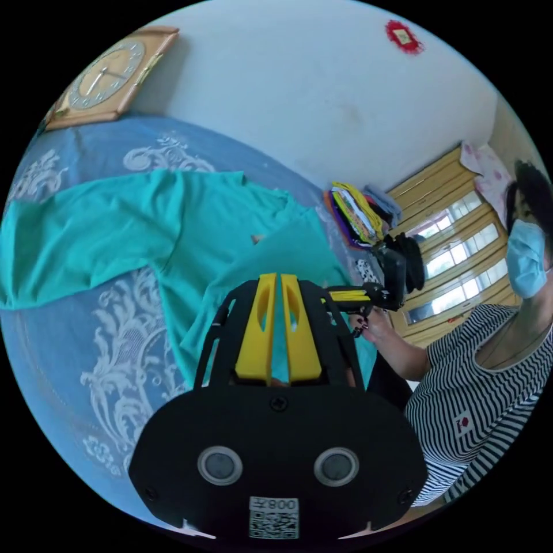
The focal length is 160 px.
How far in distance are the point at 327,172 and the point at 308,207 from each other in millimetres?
703

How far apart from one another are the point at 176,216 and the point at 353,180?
196.6 centimetres

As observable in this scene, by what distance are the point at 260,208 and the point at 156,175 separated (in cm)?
43.3

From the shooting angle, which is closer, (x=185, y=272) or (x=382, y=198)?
(x=185, y=272)

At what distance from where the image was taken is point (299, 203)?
99.4 centimetres

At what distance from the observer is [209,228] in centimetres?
45.6

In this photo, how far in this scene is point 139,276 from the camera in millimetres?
280

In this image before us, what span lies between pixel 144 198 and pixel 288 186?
3.048 ft

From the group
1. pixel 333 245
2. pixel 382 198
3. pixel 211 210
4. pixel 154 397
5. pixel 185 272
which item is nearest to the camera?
pixel 154 397

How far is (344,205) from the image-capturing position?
128.6 centimetres

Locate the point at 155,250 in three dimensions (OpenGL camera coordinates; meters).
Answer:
(-0.280, 0.070, -0.305)

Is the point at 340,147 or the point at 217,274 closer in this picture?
the point at 217,274

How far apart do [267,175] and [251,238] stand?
59.1 centimetres

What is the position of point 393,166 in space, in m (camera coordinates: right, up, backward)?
(1.442, 1.443, -1.412)

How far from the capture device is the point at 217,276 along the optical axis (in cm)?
40.5

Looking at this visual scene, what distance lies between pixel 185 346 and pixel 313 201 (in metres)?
1.325

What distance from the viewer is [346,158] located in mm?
1238

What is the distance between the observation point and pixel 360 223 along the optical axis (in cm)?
126.7

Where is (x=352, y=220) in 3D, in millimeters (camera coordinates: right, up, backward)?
(661, 541, -1291)

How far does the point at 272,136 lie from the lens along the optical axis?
89.4 cm

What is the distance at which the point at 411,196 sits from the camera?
174.1 centimetres

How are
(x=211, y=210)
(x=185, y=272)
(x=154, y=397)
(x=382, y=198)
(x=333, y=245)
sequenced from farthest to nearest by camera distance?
(x=382, y=198) → (x=333, y=245) → (x=211, y=210) → (x=185, y=272) → (x=154, y=397)

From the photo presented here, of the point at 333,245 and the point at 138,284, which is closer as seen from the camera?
the point at 138,284
